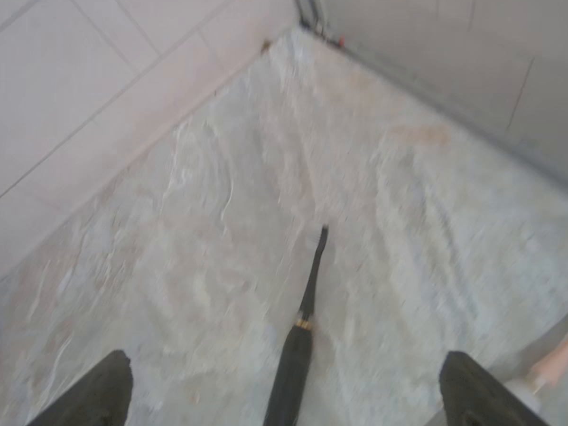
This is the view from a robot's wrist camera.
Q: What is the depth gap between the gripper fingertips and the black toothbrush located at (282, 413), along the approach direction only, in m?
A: About 0.078 meters along the axis.
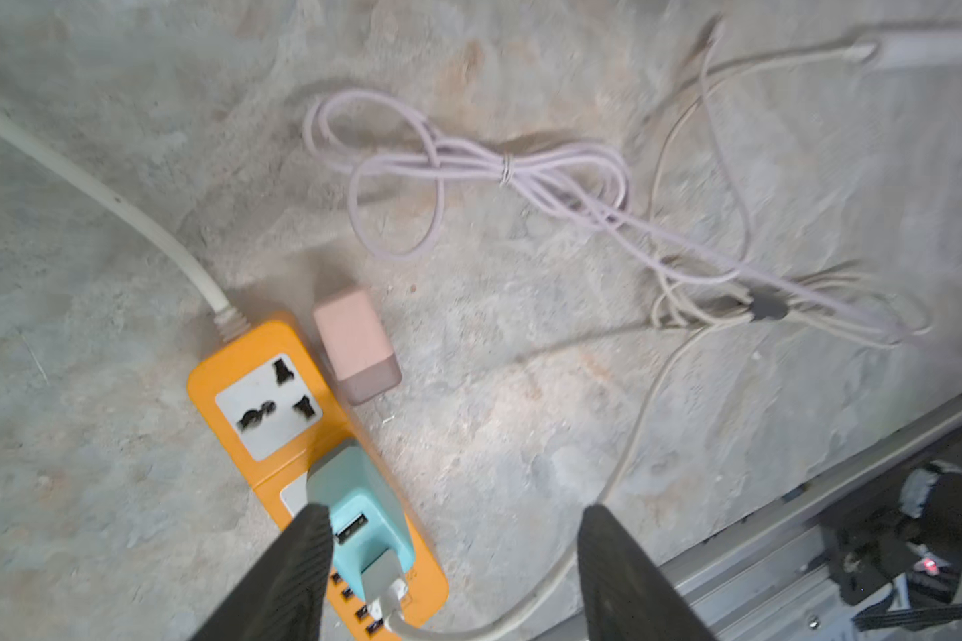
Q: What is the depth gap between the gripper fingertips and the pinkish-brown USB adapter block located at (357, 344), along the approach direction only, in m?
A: About 0.096 meters along the axis.
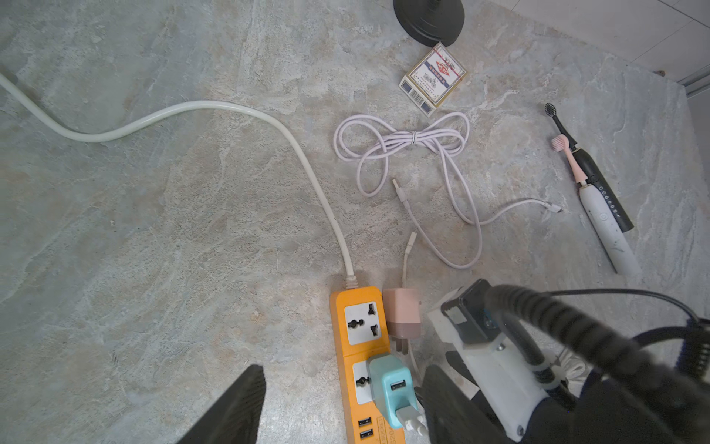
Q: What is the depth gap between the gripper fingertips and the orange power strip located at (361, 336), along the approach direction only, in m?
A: About 0.108 meters along the axis.
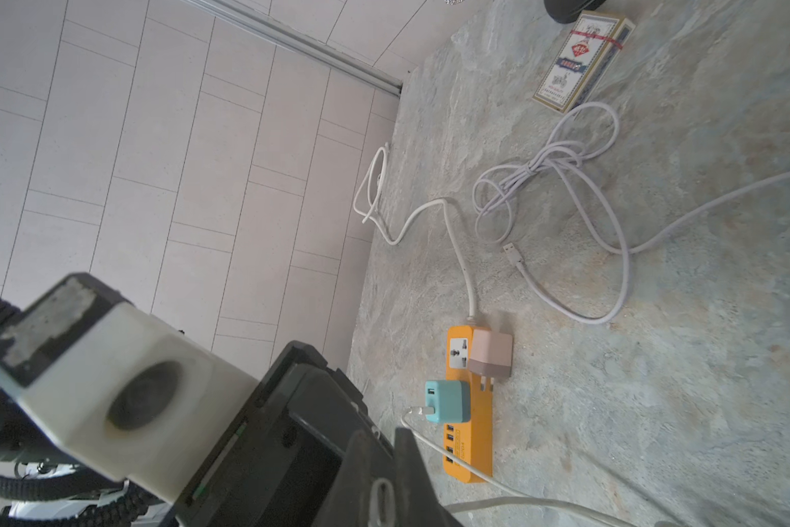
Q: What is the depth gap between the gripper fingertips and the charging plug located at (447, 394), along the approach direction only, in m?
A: About 0.209 meters along the axis.
